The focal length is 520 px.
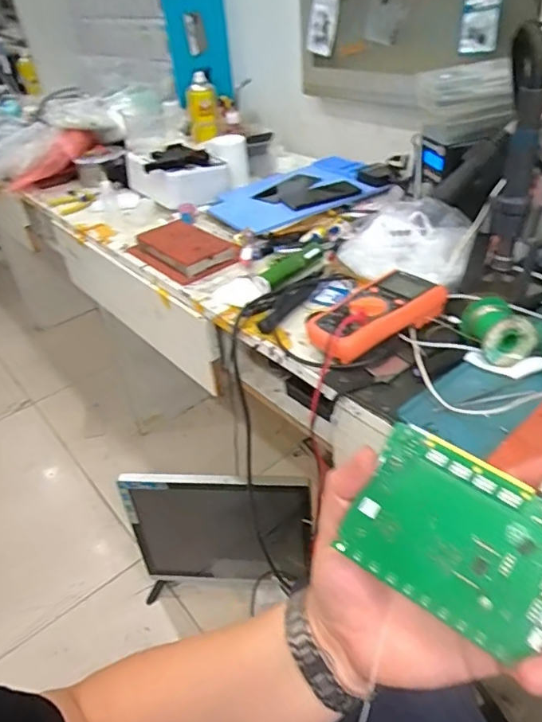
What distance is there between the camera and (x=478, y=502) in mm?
275

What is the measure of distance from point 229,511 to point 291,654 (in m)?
0.886

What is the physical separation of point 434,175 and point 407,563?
0.790m

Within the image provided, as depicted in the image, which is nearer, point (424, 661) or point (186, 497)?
point (424, 661)

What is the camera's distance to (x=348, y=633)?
0.299 metres

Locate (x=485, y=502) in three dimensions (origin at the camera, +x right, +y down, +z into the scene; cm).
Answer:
(11.3, 7.4, 27.3)

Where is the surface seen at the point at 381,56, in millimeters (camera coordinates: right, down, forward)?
(241, -665, 1131)

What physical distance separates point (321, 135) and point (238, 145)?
290 millimetres

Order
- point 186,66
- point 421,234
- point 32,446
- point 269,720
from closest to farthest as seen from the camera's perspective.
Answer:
point 269,720 → point 421,234 → point 186,66 → point 32,446

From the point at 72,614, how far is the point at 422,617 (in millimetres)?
1227

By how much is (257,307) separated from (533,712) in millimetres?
950

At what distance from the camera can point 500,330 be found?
591 mm

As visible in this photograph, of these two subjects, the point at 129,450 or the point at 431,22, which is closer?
the point at 431,22

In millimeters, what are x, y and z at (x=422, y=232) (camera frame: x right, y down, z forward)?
(238, -201, 813)

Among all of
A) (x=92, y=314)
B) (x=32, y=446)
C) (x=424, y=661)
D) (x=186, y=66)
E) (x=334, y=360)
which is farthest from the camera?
(x=92, y=314)

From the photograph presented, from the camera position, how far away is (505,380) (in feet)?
1.949

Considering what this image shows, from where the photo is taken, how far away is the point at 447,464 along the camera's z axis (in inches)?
11.20

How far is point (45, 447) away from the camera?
71.11 inches

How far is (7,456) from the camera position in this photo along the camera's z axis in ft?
5.939

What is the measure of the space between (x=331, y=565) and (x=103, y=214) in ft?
3.694

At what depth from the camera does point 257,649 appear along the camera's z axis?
342 mm

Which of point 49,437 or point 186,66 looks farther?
point 49,437

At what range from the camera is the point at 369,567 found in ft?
0.935
